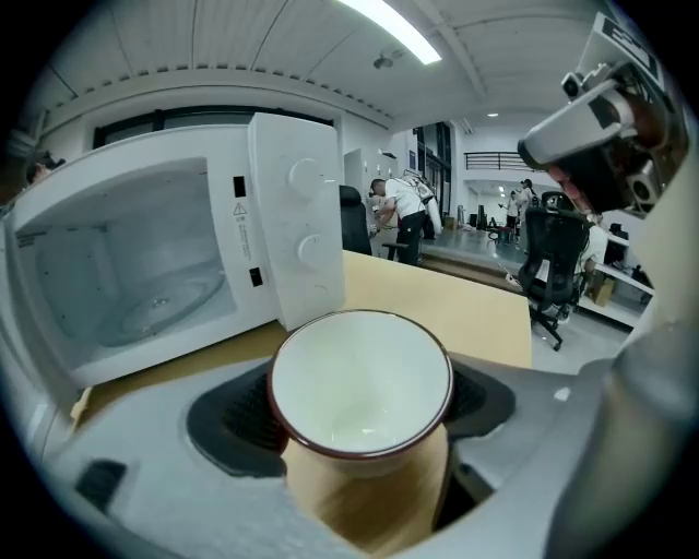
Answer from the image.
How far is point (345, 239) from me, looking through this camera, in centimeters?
124.0 cm
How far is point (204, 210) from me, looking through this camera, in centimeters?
12.5 cm
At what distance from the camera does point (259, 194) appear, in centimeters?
12.9 cm
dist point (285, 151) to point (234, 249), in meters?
0.111 m
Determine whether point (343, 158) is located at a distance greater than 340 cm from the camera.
no
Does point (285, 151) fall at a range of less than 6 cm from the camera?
no
